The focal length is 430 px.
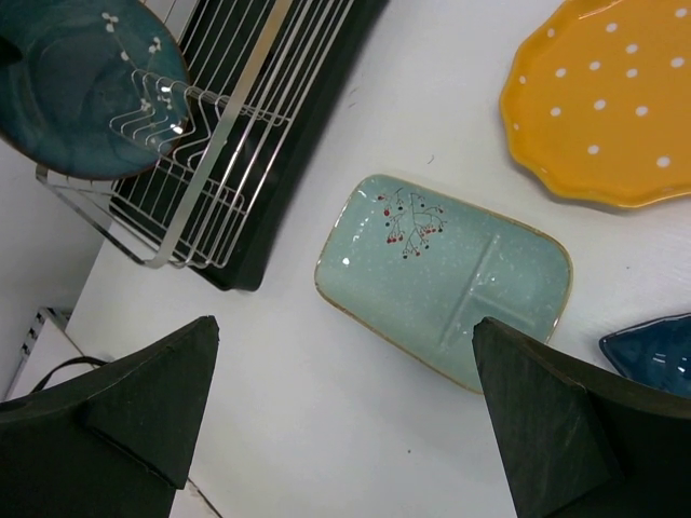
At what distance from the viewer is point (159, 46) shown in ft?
1.65

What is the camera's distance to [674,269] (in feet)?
0.97

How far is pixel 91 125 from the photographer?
19.30 inches

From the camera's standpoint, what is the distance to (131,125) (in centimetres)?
51.6

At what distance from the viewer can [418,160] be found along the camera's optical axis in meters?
0.42

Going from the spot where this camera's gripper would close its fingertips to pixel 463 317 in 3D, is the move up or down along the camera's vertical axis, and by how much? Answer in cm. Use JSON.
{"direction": "down", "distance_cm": 2.3}

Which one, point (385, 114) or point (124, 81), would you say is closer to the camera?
point (385, 114)

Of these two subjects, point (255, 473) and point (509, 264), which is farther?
point (255, 473)

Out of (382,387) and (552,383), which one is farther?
(382,387)

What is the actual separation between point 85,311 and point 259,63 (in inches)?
20.10

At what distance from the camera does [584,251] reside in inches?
12.87

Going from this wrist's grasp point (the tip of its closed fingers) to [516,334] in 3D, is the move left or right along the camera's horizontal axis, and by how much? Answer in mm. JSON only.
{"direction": "right", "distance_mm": 51}

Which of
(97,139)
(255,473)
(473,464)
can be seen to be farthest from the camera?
(97,139)

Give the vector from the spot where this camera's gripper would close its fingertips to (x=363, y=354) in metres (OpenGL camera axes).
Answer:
(0.012, -0.064, -0.255)

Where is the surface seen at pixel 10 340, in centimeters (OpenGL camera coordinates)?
(-59.4, -13.2, -72.7)

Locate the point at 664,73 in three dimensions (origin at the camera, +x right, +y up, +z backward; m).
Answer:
(0.233, 0.143, -0.315)

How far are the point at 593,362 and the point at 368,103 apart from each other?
33.1 centimetres

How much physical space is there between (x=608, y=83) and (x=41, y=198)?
2.593ft

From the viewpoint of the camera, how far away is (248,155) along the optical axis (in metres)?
0.46

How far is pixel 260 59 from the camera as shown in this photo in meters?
0.36

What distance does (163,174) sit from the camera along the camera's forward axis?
1.746 feet

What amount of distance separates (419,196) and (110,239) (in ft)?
1.00

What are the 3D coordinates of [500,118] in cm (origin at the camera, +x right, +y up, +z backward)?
(13.3, 13.3, -38.4)

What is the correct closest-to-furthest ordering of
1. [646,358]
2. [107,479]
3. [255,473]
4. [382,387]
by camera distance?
1. [107,479]
2. [646,358]
3. [382,387]
4. [255,473]

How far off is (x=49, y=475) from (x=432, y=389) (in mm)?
329

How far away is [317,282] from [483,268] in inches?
6.14

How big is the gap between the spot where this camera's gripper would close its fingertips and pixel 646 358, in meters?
0.23
